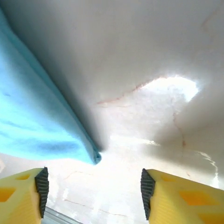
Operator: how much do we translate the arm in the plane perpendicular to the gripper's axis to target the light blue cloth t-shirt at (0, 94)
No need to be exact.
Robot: 58 millimetres left, 32 millimetres up
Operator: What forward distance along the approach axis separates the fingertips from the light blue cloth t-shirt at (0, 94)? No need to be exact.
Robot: 35 millimetres
